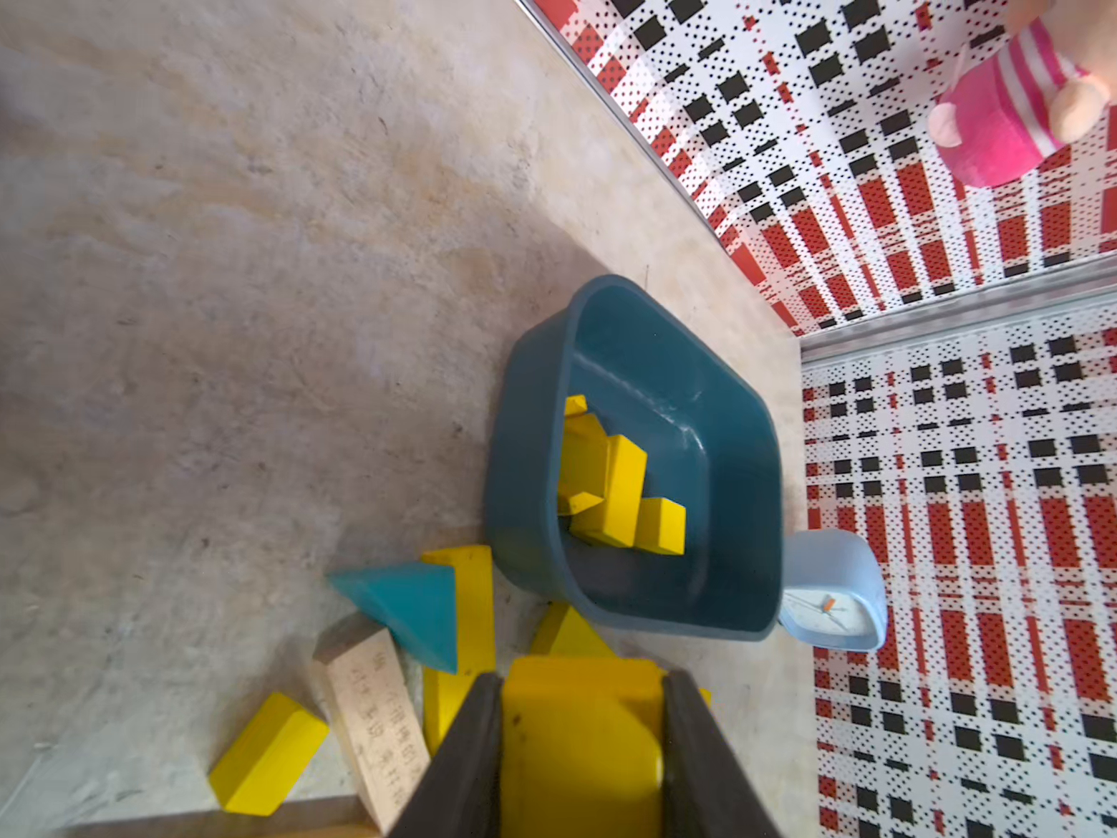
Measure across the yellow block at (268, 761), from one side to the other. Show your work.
True size ≈ 2.4 cm
Opposite edges: (237, 738), (296, 782)
Size in pixels = √((296 − 237)² + (782 − 738)²) = 74 px
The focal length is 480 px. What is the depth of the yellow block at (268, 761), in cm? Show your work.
Distance = focal length × true size / size in pixels = 480 × 2.4 / 74 = 15.6 cm
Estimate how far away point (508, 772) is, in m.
0.079
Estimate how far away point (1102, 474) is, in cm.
50.9
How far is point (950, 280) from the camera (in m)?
0.600
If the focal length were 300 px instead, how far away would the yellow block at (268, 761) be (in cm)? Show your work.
Distance = focal length × true size / size in pixels = 300 × 2.4 / 74 = 9.7 cm
